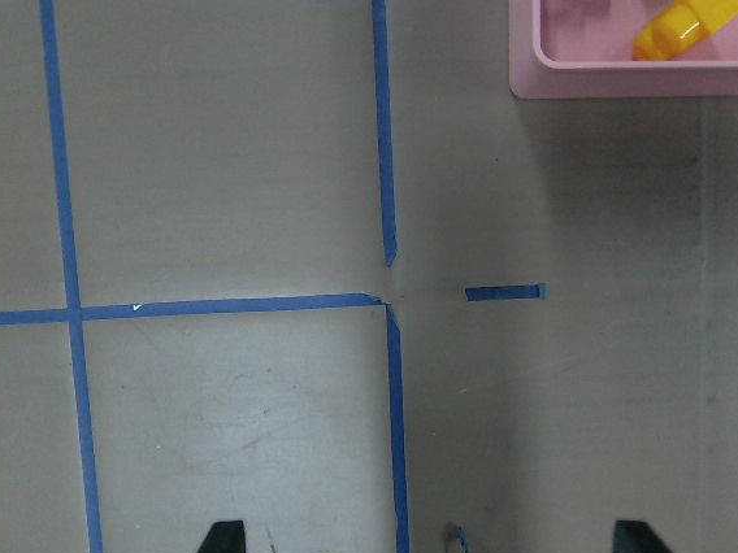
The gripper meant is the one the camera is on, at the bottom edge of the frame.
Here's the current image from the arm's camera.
**Question:** The yellow block @ (x=689, y=29) — depth?
**Answer:** I'd estimate 39.5 cm.

**Question:** How far should you strafe to line up with the box @ (x=617, y=81)?
**Answer:** 13.8 cm to the right, roughly.

**Question:** Is the box @ (x=617, y=81) still farther away than 16 cm along the line the tool tip is pointing? Answer yes or no.
**Answer:** yes

**Question:** How much up-down offset separates the yellow block @ (x=689, y=29) from the TCP's approach line in the tool frame?
**Answer:** 21.7 cm up in the tool frame.

**Question:** Is the yellow block @ (x=689, y=29) found on the right side of the jaws from the camera's view? Answer yes or no.
**Answer:** yes

**Question:** Seen from my wrist camera, is the box @ (x=617, y=81) above or below my line, and how far?
**Answer:** A correction of 18.4 cm up.

